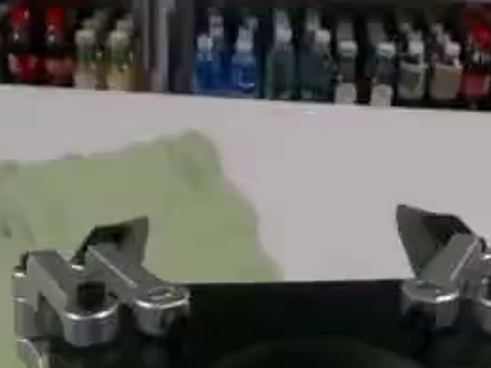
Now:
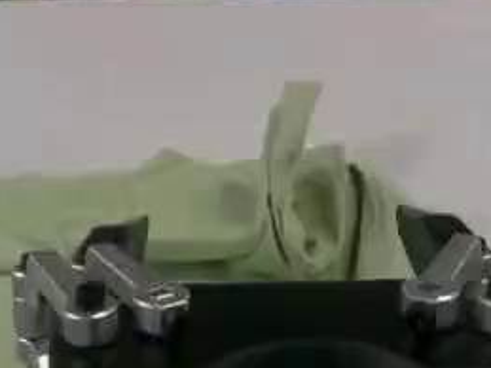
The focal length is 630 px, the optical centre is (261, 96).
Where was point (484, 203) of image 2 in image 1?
out of view
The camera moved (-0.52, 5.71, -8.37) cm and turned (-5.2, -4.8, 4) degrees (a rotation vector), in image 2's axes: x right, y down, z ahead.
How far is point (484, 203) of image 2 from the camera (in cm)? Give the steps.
Same point in image 1: out of view, so can't triangulate
Depth by eye ≈ 36.8 cm
